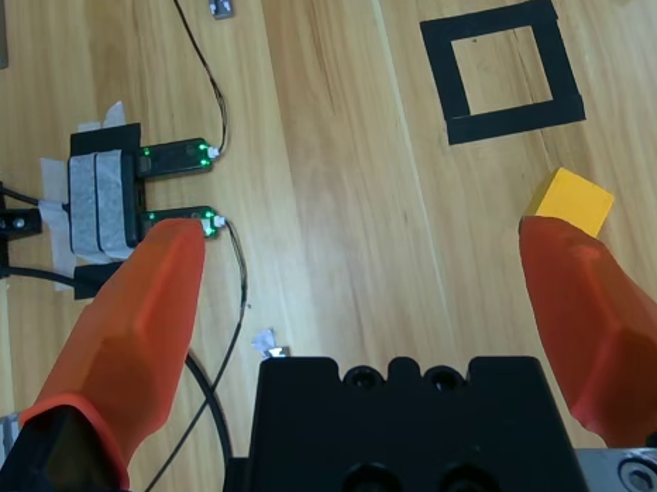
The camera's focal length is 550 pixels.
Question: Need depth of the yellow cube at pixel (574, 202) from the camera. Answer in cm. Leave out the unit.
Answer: 35.5

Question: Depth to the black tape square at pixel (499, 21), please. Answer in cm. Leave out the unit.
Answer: 42.3

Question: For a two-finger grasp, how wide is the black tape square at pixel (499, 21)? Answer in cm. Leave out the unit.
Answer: 10.1

